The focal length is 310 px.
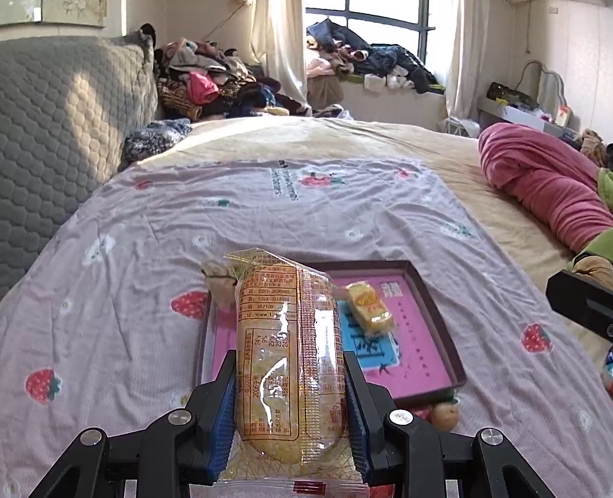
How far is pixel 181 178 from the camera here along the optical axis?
75.1 cm

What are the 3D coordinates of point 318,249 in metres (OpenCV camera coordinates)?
(0.020, 0.000, 0.520)

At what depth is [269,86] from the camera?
1.963 meters

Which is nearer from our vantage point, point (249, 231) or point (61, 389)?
point (61, 389)

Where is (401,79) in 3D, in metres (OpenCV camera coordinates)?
(0.880, -1.586, 2.429)

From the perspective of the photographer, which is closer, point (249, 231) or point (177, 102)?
point (249, 231)

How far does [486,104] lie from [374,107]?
3.978ft

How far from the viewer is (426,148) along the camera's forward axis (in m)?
1.183

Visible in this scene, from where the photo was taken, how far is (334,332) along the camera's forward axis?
4.25 inches

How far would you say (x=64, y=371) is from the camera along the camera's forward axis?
283mm

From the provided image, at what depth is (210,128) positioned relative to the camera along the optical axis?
1.345 metres

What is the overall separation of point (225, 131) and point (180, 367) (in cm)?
117.1

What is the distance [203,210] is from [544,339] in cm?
67.8

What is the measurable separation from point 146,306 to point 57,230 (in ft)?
1.360

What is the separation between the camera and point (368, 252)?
0.514 meters

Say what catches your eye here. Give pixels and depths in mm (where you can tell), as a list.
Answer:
- long clear-wrapped cake packet [288, 375]
- small yellow wrapped cake [368, 309]: 387 mm

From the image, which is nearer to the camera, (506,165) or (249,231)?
(249,231)

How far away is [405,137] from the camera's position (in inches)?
50.99
